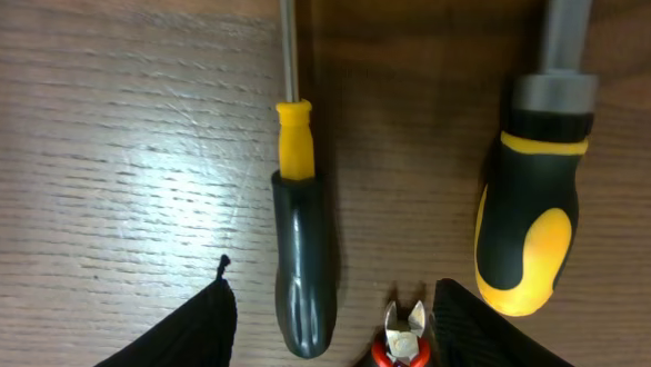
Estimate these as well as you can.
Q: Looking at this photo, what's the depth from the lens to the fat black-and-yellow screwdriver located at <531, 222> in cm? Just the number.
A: 11.1
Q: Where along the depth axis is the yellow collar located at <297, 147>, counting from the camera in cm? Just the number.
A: 11.2
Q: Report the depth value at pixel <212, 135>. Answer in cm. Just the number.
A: 12.2
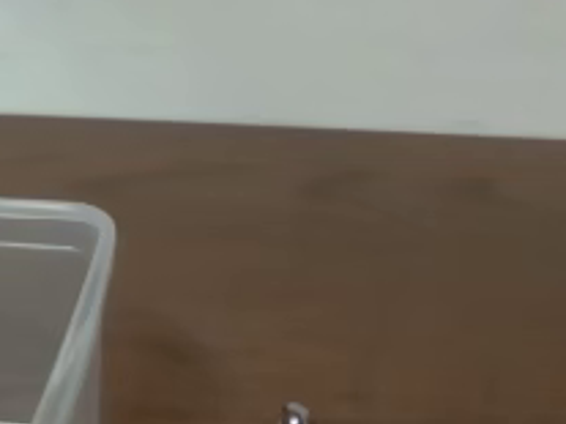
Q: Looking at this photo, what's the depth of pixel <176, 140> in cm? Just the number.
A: 59.7
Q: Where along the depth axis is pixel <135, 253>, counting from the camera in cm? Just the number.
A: 47.1
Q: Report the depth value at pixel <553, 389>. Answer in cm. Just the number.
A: 39.6
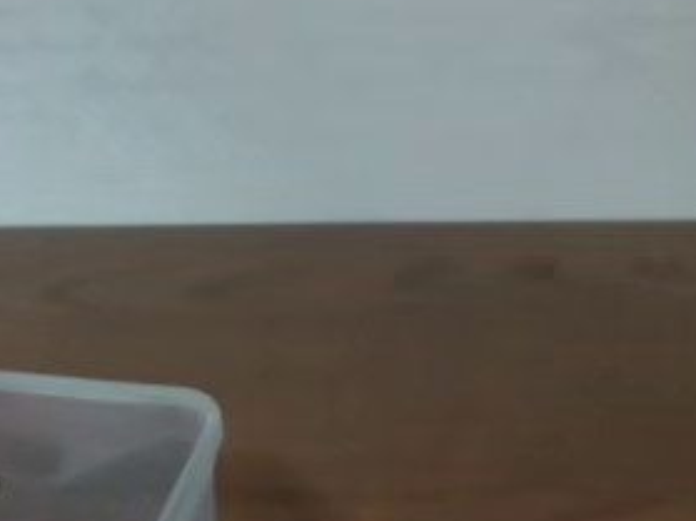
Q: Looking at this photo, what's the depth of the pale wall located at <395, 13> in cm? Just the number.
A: 56.3
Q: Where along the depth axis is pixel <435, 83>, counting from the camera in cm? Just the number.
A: 58.5
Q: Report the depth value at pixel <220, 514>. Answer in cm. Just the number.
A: 37.0
